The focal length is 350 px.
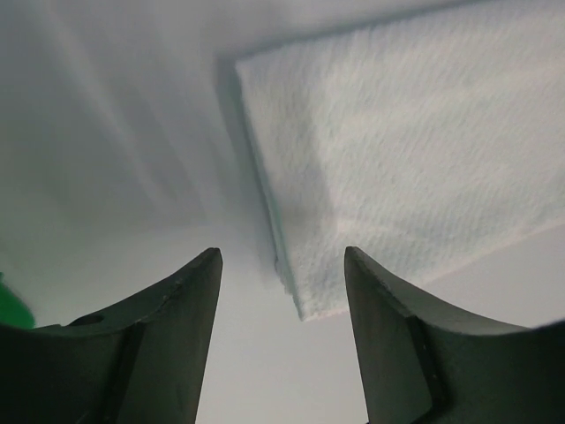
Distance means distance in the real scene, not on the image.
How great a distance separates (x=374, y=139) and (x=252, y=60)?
69 mm

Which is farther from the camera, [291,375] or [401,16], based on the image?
[291,375]

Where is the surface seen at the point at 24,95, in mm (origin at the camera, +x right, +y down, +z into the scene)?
(-92, -42, 121)

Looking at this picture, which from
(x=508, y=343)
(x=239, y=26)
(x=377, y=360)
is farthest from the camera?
(x=239, y=26)

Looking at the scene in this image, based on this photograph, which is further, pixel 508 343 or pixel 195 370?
pixel 195 370

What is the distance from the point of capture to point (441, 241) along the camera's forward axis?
218 millimetres

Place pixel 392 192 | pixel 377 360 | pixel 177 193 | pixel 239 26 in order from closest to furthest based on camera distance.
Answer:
pixel 377 360 < pixel 239 26 < pixel 177 193 < pixel 392 192

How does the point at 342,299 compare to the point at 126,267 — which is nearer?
the point at 126,267

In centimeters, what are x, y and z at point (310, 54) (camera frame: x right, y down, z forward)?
(1.0, -6.5, 14.0)

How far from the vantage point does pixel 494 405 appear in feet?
0.166

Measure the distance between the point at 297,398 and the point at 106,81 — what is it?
25.1 centimetres

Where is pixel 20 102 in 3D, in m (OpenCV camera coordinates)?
(-0.094, -0.040, 0.121)

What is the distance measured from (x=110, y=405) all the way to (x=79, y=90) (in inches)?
4.32

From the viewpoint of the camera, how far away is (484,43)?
15.8cm

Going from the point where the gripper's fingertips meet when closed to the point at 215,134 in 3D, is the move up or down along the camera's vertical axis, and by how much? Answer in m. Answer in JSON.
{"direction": "up", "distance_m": 0.052}

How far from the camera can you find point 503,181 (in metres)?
0.207

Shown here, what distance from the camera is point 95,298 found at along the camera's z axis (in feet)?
0.562

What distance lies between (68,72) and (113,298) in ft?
0.352

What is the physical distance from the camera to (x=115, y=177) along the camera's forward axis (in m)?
0.144

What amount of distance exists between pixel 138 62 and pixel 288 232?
103 millimetres

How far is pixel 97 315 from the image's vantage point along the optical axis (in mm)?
78

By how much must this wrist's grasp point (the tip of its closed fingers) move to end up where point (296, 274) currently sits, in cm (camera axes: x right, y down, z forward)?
(0.8, 1.6, 4.9)

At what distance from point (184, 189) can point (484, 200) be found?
176 millimetres

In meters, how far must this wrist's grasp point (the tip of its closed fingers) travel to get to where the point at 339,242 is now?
0.057

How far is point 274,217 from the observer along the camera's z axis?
0.176 m

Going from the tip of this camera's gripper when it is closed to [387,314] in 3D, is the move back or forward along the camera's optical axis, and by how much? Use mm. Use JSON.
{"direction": "back", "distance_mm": 59}

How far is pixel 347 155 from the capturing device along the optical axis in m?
0.168
